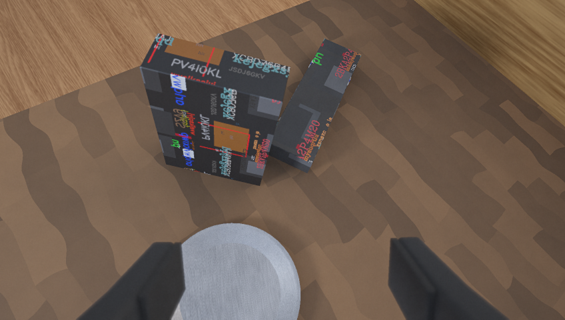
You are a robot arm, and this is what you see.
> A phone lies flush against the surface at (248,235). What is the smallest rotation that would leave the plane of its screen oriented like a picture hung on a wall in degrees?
64°.
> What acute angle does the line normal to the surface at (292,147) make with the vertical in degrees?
0°.
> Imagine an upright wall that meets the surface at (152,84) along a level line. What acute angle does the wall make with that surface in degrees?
0°.
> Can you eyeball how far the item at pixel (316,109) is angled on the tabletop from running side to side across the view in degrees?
66°.
